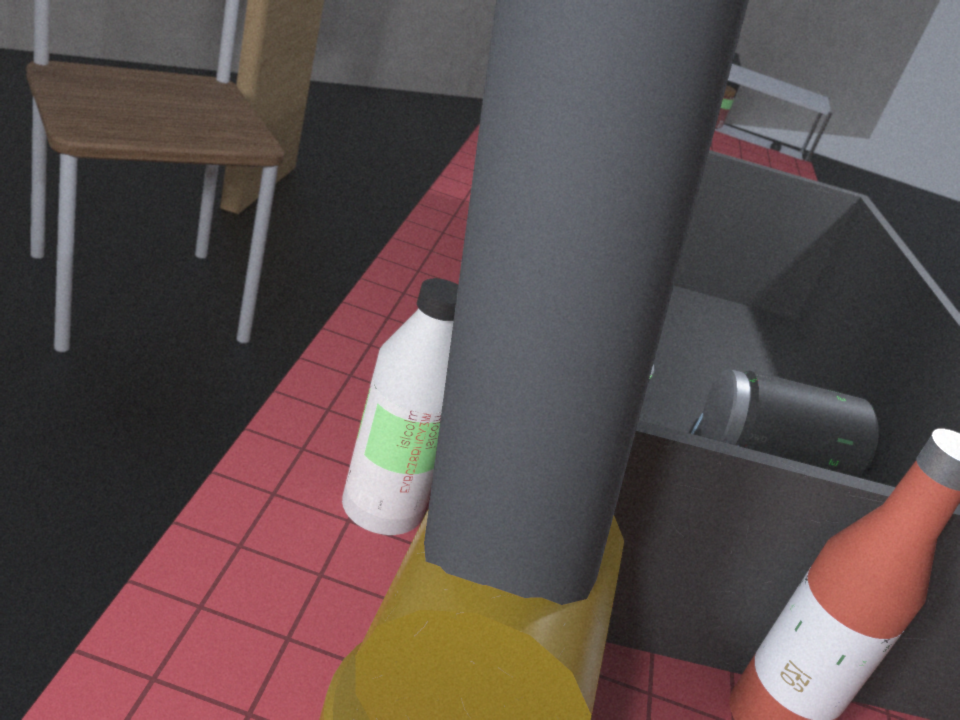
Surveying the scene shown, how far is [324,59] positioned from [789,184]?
298.8 centimetres

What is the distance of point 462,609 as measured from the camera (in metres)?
0.384

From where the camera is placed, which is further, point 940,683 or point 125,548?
point 125,548

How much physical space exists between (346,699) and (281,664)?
66mm

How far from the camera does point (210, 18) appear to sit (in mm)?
3411

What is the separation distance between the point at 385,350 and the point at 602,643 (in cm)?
25.1

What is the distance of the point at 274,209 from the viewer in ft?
8.862

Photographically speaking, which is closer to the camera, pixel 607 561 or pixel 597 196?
pixel 597 196

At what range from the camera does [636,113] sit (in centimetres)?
29.2

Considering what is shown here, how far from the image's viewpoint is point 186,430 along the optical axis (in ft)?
5.954

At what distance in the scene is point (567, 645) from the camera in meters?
0.391

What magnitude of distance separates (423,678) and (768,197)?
819mm

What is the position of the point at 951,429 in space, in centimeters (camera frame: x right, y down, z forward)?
(39.5, 5.8, 78.2)

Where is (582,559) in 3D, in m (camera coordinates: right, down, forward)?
(0.044, 0.085, 0.398)

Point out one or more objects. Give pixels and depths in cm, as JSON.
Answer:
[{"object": "jar", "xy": [792, 421], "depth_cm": 78.2}]

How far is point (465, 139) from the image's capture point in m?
3.640

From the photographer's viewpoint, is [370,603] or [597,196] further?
[370,603]

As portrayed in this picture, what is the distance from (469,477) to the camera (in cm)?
37.7
